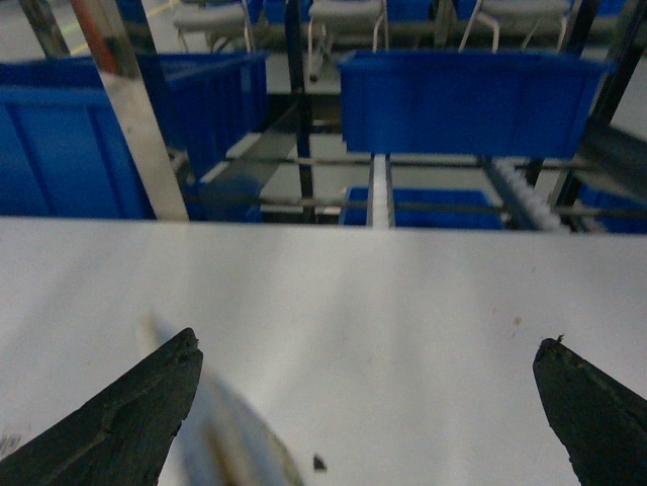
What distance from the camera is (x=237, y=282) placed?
1.228 feet

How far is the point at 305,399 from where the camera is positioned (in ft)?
0.938

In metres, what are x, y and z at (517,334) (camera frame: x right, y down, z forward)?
(0.146, 0.064, 0.320)

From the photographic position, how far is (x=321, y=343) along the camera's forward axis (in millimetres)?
321

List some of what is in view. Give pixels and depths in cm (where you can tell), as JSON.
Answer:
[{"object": "table", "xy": [384, 295], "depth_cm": 35.6}, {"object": "bag", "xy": [221, 436]}]

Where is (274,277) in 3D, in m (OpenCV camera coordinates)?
(-0.053, 0.023, 0.377)

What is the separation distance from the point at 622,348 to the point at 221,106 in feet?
2.375

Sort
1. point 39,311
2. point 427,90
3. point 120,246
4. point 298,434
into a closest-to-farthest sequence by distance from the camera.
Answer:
1. point 298,434
2. point 39,311
3. point 120,246
4. point 427,90

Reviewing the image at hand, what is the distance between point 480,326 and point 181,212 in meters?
0.318

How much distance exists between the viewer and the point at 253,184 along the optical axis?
712 millimetres

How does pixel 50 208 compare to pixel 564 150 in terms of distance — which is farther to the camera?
pixel 564 150

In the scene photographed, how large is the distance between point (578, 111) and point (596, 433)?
0.826 metres

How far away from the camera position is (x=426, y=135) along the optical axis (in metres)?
0.789

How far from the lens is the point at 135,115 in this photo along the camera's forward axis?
1.200ft

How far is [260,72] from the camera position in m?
0.990

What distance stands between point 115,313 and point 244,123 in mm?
663

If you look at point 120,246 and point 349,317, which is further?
point 120,246

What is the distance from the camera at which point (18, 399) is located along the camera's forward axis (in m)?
0.294
